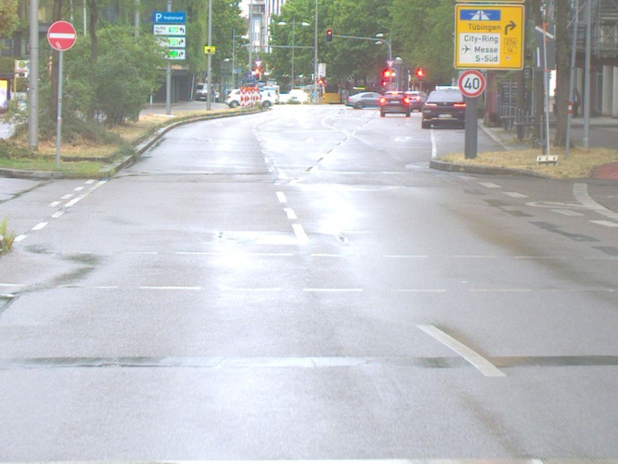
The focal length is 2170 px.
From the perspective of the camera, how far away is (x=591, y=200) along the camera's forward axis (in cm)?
3475

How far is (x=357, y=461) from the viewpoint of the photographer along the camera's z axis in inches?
375

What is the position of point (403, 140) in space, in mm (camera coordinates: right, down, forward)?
(2091, -2002, 47800)

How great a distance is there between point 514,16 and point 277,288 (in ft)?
98.3

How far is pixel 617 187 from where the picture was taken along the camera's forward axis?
3861 cm

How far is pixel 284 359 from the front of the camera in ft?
43.1

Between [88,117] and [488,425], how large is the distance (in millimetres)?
44751

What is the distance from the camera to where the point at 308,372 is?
41.4ft

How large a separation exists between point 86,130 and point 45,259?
33.2 meters

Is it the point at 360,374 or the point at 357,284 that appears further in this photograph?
the point at 357,284

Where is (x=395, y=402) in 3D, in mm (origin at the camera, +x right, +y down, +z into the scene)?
(442, 872, 11179)

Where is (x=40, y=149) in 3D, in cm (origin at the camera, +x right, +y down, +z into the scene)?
(-596, -181, 4790)

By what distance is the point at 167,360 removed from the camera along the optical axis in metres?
13.0

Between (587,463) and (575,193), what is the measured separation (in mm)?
27493

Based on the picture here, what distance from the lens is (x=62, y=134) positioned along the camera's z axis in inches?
2118

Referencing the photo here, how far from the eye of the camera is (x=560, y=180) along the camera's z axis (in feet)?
133

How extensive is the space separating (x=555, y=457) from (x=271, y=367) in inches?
136

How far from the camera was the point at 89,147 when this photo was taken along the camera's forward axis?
1958 inches

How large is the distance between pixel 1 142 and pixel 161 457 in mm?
39020
